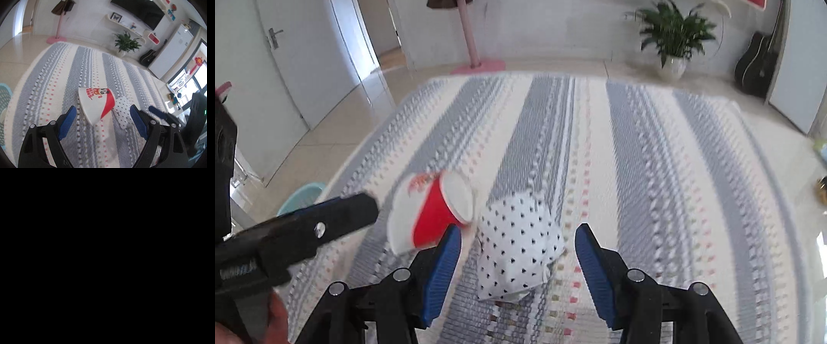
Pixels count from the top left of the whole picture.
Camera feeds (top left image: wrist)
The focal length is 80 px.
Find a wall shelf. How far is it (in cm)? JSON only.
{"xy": [125, 26], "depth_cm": 114.4}
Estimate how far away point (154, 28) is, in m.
1.150
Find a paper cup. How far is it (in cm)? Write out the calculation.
Location: (96, 103)
Edges: (80, 106), (114, 106)
Size in pixels = 114 - 80 = 34 px
Physical size ≈ 7.0 cm
Distance = focal length × physical size / size in pixels = 80 × 7.0 / 34 = 16.5 cm
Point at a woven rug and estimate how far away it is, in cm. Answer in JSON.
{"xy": [54, 83], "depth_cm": 17.2}
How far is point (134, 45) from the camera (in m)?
1.213
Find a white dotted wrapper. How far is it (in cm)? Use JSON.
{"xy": [123, 111], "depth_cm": 20.8}
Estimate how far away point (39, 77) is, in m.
0.158
